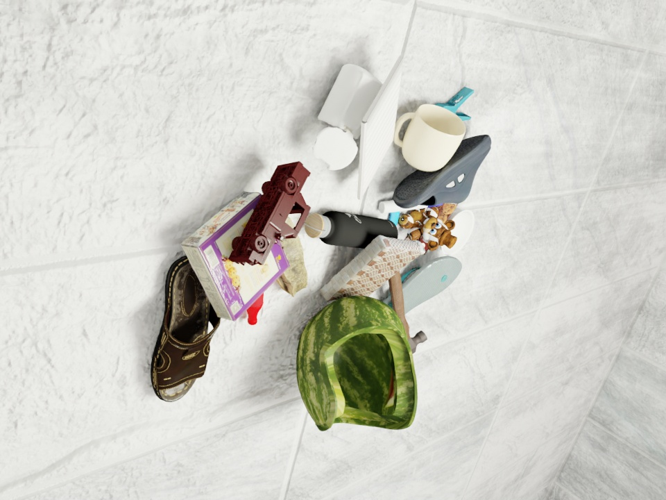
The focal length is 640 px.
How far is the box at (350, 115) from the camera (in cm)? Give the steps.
Edges: (362, 67), (327, 166)
Physical size ~ 16.6 cm
Size in the image = sqrt((362 - 327)**2 + (166 - 67)**2) = 105 px
Distance = focal length * physical size / size in the image = 640 * 16.6 / 105 = 101.2 cm
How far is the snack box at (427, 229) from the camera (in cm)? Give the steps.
Edges: (398, 224), (455, 224)
Physical size ~ 12.0 cm
Size in the image = 455 - 398 = 57 px
Distance = focal length * physical size / size in the image = 640 * 12.0 / 57 = 134.7 cm
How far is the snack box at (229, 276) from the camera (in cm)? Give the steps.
Edges: (216, 213), (259, 296)
Physical size ~ 14.4 cm
Size in the image = sqrt((259 - 216)**2 + (296 - 213)**2) = 93 px
Distance = focal length * physical size / size in the image = 640 * 14.4 / 93 = 99.1 cm
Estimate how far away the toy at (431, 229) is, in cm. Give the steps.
Edges: (398, 225), (455, 225)
Physical size ~ 11.5 cm
Size in the image = 455 - 398 = 57 px
Distance = focal length * physical size / size in the image = 640 * 11.5 / 57 = 129.1 cm
